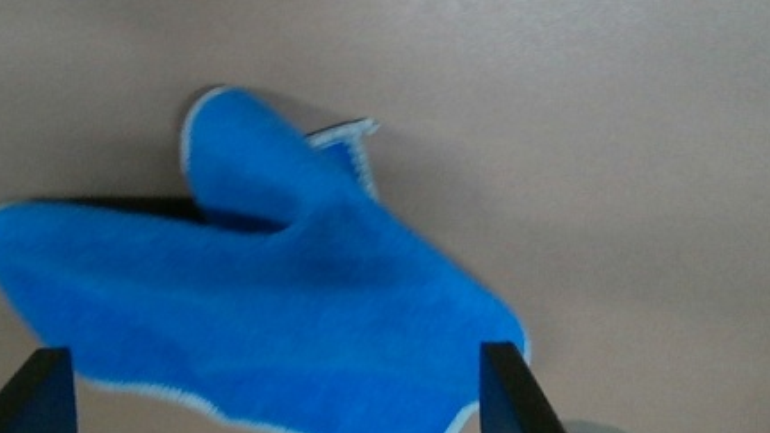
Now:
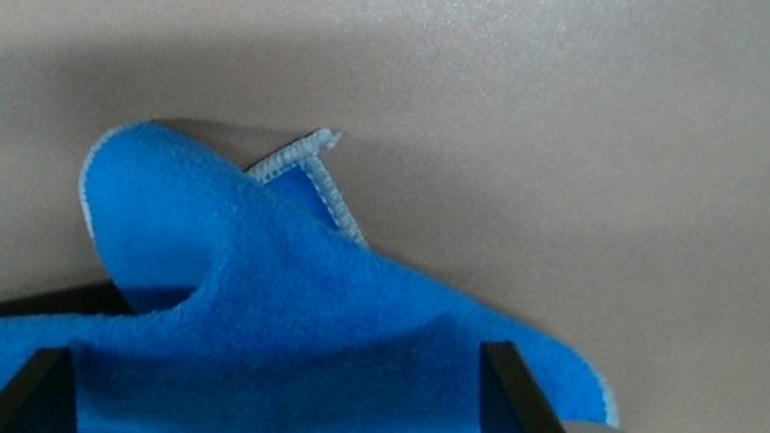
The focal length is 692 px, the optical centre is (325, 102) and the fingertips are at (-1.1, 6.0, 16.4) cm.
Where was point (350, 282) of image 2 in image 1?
[382, 237]
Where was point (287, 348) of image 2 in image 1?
[335, 272]
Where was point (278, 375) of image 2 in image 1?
[324, 288]
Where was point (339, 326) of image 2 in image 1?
[370, 264]
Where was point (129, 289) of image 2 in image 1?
[209, 208]
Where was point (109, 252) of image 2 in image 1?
[202, 181]
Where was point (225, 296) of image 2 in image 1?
[306, 234]
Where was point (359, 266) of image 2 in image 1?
[389, 228]
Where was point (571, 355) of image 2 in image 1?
[508, 312]
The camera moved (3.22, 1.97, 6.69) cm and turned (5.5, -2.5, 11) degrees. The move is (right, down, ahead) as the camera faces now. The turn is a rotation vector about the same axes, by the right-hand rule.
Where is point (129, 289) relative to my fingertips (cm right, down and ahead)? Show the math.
Same point in image 1: (209, 208)
Lens distortion: small
Corrected for the turn = (209, 208) rotated by (-5.5, 2.5, -11) degrees = (267, 294)
Disparity in x = 267 − 129 = 138 px
Pixels from centre = 267 − 325 = -58 px
Depth = (focal length × move right − pixels from centre × move ahead) ÷ disparity = (692 × 3.22 − (-58) × 6.69) ÷ 138 = (2228.24 − (-388.02)) ÷ 138 = 2616.26 ÷ 138 = 19.0 cm
Right of the camera = (x − centre x) × depth ÷ focal length = (129 − 325) × 19.0 ÷ 692 = -5.4 cm
Down from the camera = (y − centre y) × depth ÷ focal length = (289 − 102) × 19.0 ÷ 692 = 5.1 cm
Offset = (right, down, depth) − fingertips = (-5.4, 5.1, 19.0) − (-1.1, 6.0, 16.4) = (-4.3, -0.9, 2.6) cm
Between the fingers? no
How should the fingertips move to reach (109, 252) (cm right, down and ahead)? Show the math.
Same point in image 1: (202, 181)
Lens distortion: small
Corrected for the turn = (202, 181) rotated by (-5.5, 2.5, -11) degrees = (255, 268)
Disparity in x = 255 − 109 = 146 px
Pixels from centre = 255 − 325 = -70 px
Depth = (focal length × move right − pixels from centre × move ahead) ÷ disparity = (692 × 3.22 − (-70) × 6.69) ÷ 146 = (2228.24 − (-468.3)) ÷ 146 = 2696.54 ÷ 146 = 18.5 cm
Right of the camera = (x − centre x) × depth ÷ focal length = (109 − 325) × 18.5 ÷ 692 = -5.8 cm
Down from the camera = (y − centre y) × depth ÷ focal length = (252 − 102) × 18.5 ÷ 692 = 4.0 cm
Offset = (right, down, depth) − fingertips = (-5.8, 4.0, 18.5) − (-1.1, 6.0, 16.4) = (-4.7, -2.0, 2.1) cm
Between the fingers? no
